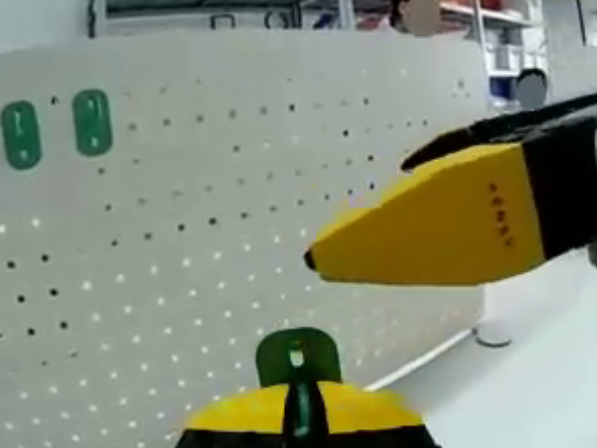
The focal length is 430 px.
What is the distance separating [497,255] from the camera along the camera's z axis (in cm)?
7.7

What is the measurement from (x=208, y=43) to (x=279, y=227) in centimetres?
15.5

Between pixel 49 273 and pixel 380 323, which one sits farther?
pixel 380 323

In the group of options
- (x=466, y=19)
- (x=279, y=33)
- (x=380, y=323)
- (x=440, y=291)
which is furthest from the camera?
(x=466, y=19)

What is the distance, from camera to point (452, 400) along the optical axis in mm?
409

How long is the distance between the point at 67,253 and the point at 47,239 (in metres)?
0.018

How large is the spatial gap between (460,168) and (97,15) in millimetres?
2172

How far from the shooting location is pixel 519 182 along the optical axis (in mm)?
72

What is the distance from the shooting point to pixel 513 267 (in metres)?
0.077

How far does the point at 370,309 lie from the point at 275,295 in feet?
0.372

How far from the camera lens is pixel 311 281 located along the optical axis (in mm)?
376

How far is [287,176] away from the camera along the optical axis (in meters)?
0.343

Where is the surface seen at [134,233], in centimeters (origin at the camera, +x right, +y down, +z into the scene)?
(-11.6, 0.8, 28.7)

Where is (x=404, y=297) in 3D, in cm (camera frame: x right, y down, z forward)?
(11.3, 8.0, 44.5)

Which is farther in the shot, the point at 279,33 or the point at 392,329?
the point at 392,329

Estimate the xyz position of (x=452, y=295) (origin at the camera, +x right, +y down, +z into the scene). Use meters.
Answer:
(0.187, 0.090, 0.492)

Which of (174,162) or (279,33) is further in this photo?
(279,33)

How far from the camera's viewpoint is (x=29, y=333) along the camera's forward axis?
0.259 m

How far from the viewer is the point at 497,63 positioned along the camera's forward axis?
345.1 centimetres

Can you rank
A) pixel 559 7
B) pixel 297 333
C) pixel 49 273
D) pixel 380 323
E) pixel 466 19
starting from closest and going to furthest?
pixel 297 333, pixel 49 273, pixel 380 323, pixel 466 19, pixel 559 7

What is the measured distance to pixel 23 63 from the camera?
223 millimetres

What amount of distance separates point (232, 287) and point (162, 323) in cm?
6.4

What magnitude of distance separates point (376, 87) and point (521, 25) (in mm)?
4447
